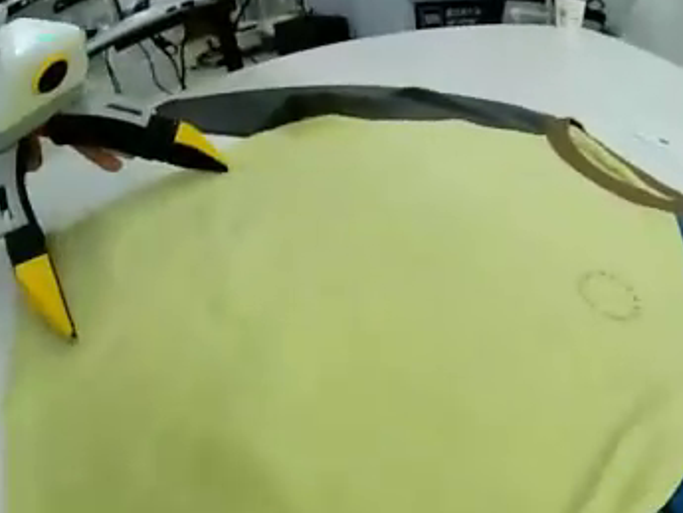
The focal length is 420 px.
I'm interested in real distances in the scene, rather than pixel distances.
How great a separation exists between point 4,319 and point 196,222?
0.16 meters

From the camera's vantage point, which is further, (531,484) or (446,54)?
(446,54)

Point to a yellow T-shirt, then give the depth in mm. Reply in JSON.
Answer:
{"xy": [357, 391], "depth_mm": 149}

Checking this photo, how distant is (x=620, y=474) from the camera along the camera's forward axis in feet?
0.35

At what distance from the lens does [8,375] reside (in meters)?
0.18

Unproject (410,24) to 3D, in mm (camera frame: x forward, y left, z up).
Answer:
(1878, -338, 1197)

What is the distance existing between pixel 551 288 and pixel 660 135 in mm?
293

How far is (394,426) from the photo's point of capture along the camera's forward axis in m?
0.14

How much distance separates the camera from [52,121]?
22.4cm

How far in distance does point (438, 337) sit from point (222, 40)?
0.83m

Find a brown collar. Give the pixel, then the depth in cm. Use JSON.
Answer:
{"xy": [624, 173], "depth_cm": 24.5}

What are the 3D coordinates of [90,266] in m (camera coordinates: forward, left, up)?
(0.240, 0.163, 0.001)

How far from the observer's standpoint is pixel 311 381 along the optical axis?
15.4 centimetres

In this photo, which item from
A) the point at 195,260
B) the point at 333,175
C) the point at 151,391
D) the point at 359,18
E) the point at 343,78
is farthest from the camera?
the point at 359,18

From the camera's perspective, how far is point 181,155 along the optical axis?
280mm

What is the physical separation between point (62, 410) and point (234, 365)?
9.2 centimetres

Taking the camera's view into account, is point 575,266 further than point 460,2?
No

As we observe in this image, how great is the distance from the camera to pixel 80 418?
0.15m

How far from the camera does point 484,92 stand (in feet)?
1.24
